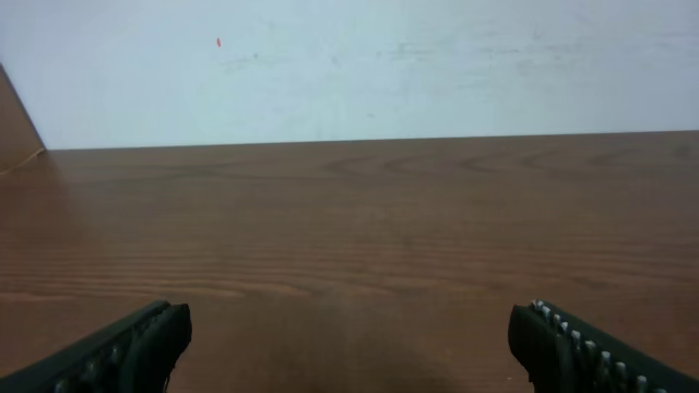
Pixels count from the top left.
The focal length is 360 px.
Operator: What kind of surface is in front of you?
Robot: A brown wood-grain surface
Operator: what depth is the point at x=609, y=33 at
Robot: 53.5 cm
Operator: please estimate depth for the point at x=431, y=162
Robot: 53.7 cm
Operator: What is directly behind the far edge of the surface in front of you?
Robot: A pale, white wall-like surface
Operator: How much distance separates the camera from the white wall at x=350, y=66?
Robot: 55.2 cm
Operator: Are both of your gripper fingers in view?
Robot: Yes, both are.
Operator: Find the real distance, not the image one, between the white wall at x=350, y=66 and the point at x=358, y=167.
Robot: 16.2 cm
